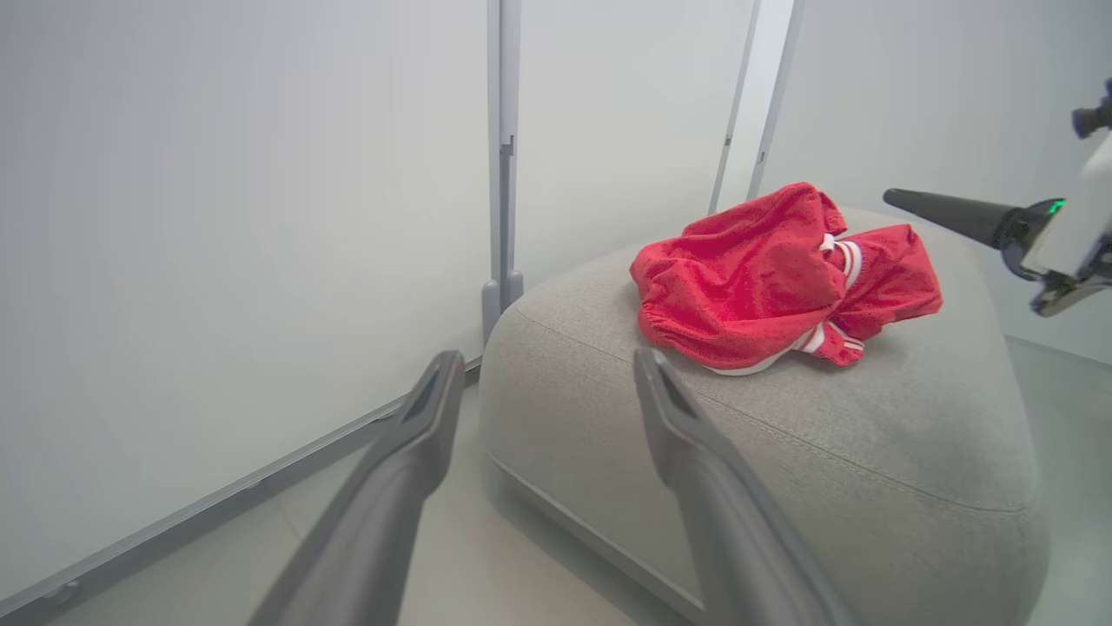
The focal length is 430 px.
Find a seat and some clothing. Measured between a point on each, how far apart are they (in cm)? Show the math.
Seat: pixel (824, 434), depth ≈ 33.9 cm
Clothing: pixel (747, 287), depth ≈ 39.6 cm
Gap in the image plane ≈ 13.0 cm
Depth gap = 39.6 - 33.9 = 5.7 cm
Straight-line distance = sqrt(gap in the image plane^2 + depth gap^2) = sqrt(13.0^2 + 5.7^2) = 14.2 cm
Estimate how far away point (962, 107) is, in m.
1.045
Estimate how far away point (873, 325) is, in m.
0.396
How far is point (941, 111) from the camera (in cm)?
107.6
